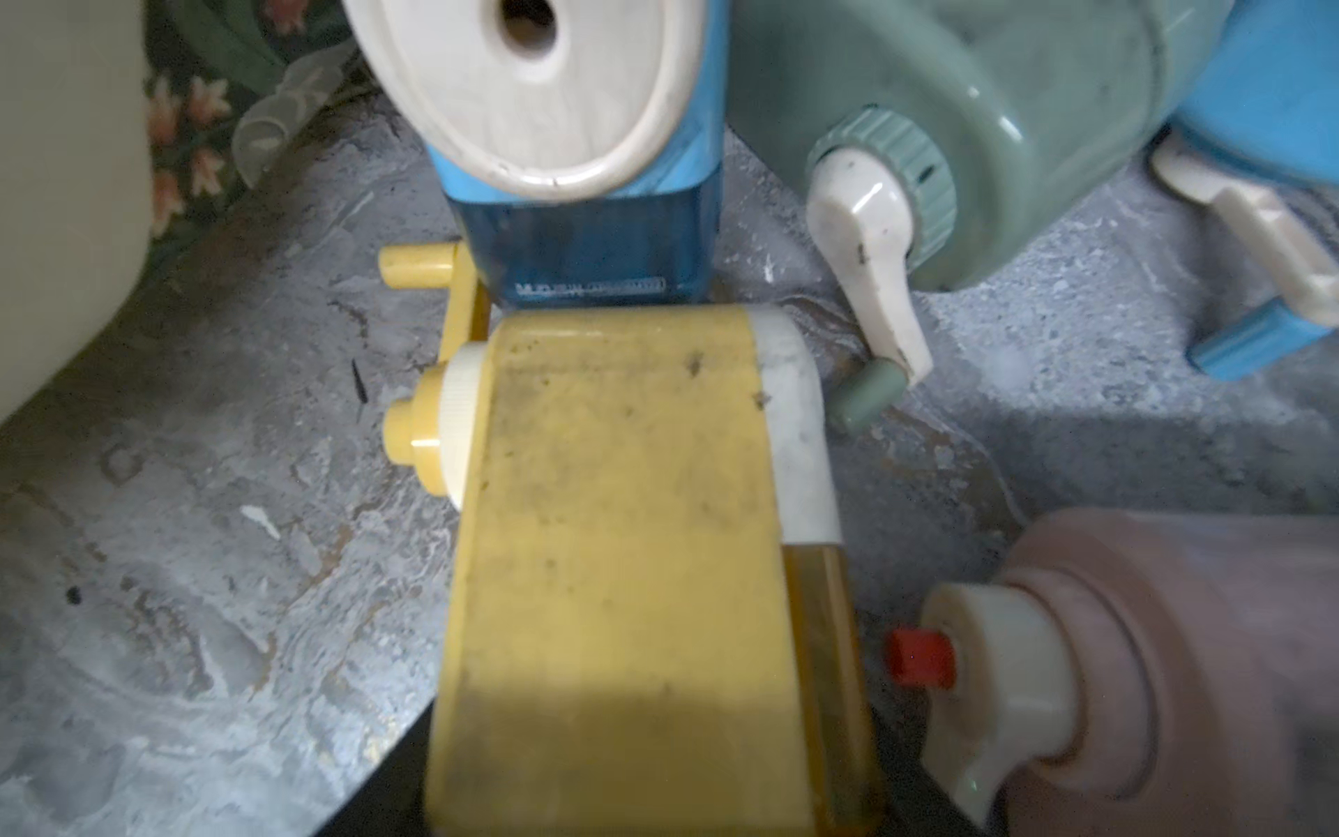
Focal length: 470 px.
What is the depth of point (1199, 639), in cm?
6.7
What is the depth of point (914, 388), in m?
0.127
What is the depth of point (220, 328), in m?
0.149
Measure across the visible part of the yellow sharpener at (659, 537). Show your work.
Real size ≈ 6.1 cm
Endpoints: (455, 559), (837, 518)
Size in the image = √((837 − 455)² + (559 − 518)²) = 384 px
